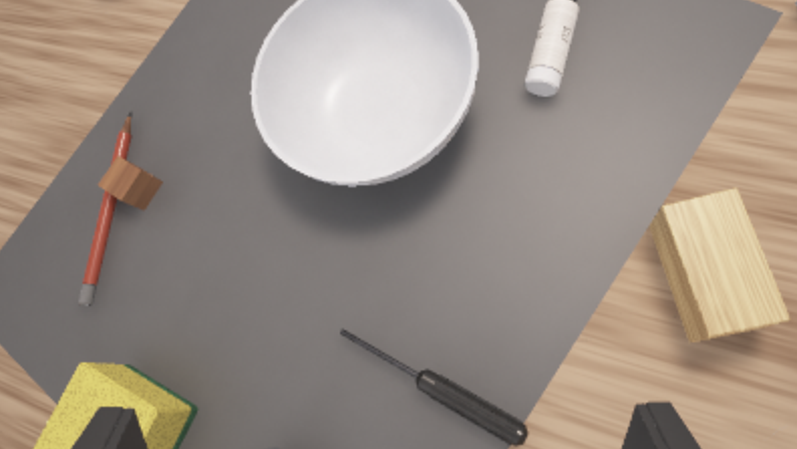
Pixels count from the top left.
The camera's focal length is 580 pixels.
### Please estimate the fingertips' distance from the marker @ (554, 35).
A: 25.9 centimeters
B: 14.4 centimeters
A: 25.9 centimeters

### What's the forward offset of the pen @ (103, 224) from the fingertips along the tool axis?
A: 15.7 centimeters
B: 23.7 centimeters
B: 23.7 centimeters

### Determine whether the gripper is lined up with the bowl @ (365, 77) to a tolerance of 3.8 centimeters.
A: No
B: Yes
B: Yes

### Along the approach axis only, how far from the fingertips to the block @ (129, 184)?
A: 12.2 centimeters
B: 89.7 centimeters
C: 46.1 centimeters
D: 23.7 centimeters
D: 23.7 centimeters

### Which is nearer the gripper, point (192, 423) or the screwdriver @ (459, 399)?
A: the screwdriver @ (459, 399)
B: point (192, 423)
A: the screwdriver @ (459, 399)

